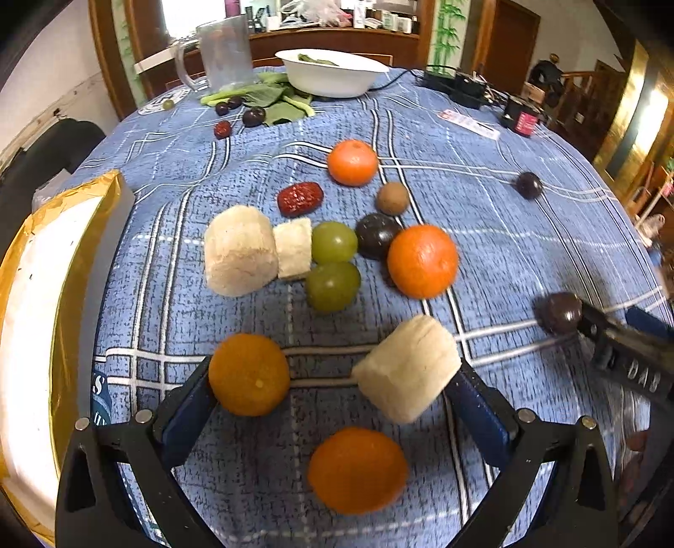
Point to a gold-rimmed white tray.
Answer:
(38, 321)

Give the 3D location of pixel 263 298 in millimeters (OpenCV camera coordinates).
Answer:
(-36, 7, 128)

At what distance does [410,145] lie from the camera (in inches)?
8.38

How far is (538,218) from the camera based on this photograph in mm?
171

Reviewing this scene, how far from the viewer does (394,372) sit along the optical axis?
8.6 centimetres

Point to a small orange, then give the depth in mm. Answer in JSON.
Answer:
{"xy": [249, 374], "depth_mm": 85}

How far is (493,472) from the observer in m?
0.080

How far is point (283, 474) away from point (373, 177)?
193 mm

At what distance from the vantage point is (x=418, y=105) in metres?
0.280

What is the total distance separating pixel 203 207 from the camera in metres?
0.144

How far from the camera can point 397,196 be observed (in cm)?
14.9

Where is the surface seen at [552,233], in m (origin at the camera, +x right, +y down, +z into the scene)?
(0.186, -0.043, 0.161)

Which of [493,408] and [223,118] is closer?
[493,408]

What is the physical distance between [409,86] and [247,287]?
1.425 feet

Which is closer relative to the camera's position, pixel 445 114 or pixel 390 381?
pixel 390 381

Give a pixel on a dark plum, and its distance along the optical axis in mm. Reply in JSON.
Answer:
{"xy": [376, 234], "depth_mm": 131}

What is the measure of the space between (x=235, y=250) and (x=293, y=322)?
1.70 inches

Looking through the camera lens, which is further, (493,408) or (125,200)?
(125,200)

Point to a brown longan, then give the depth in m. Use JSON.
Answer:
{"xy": [393, 198], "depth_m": 0.149}

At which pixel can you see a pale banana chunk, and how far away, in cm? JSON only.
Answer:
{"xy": [406, 373], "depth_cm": 8.5}

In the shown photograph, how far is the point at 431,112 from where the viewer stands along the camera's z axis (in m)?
0.269

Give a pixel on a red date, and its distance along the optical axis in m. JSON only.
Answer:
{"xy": [300, 197], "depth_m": 0.151}

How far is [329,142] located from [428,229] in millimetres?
130
